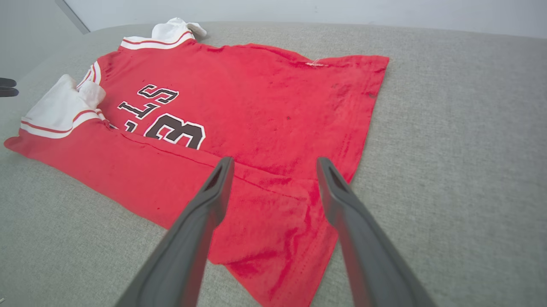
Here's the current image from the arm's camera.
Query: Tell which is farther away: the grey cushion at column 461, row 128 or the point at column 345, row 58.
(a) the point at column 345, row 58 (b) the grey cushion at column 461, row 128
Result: a
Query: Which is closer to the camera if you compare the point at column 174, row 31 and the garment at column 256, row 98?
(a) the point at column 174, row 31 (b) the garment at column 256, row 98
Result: b
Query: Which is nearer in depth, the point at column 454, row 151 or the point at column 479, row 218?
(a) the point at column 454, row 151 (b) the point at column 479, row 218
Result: b
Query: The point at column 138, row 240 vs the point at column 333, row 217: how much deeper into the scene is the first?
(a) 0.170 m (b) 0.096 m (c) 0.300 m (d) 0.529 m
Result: b
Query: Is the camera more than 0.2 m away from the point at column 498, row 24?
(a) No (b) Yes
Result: b
